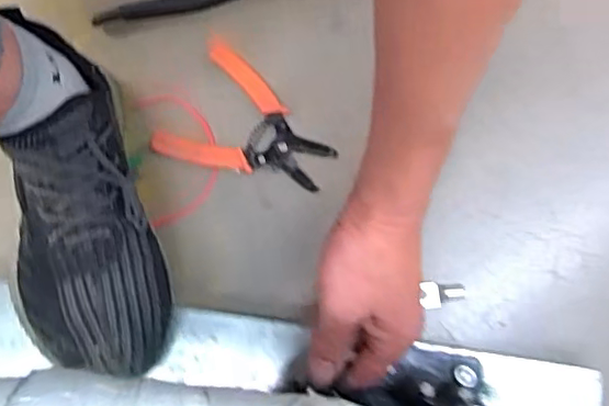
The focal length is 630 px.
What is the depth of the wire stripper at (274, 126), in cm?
55.2
